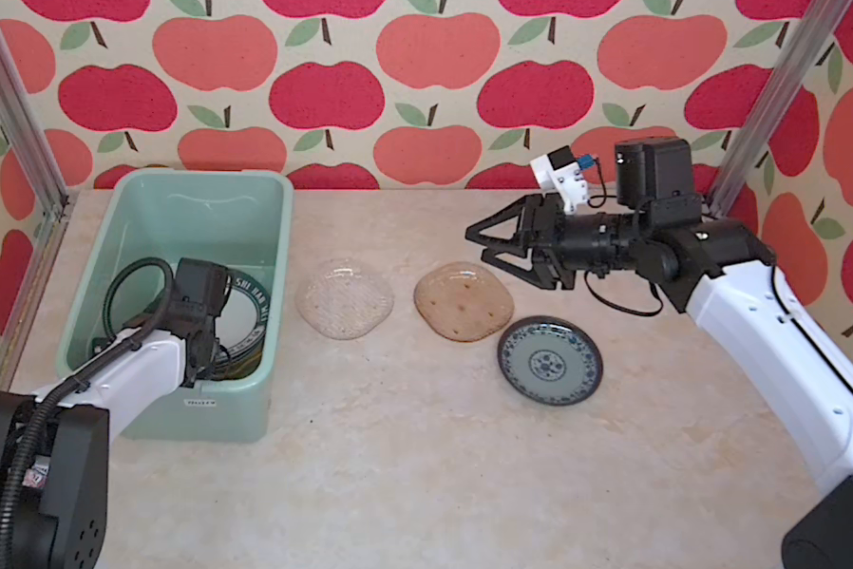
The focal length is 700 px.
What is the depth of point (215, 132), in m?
1.168
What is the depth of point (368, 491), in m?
0.906
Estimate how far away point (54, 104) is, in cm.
112.1
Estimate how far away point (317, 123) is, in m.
1.172
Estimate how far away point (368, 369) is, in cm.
101.7
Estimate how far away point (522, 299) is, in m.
1.078
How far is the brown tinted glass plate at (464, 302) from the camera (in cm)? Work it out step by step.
Real size ≈ 14.0 cm
Edge pixels: (433, 270), (496, 333)
Size in the image = √((496 − 433)² + (333 − 270)²) = 89 px
Distance from the camera = focal length × real size ÷ size in the image = 700 × 14.0 ÷ 89 = 110.1 cm
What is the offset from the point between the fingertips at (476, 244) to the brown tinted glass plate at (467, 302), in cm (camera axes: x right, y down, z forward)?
4.5, 8.3, 32.4
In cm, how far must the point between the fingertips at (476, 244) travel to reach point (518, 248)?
8.4
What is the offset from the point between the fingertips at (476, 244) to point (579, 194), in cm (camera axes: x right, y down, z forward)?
10.4, -5.3, -3.2
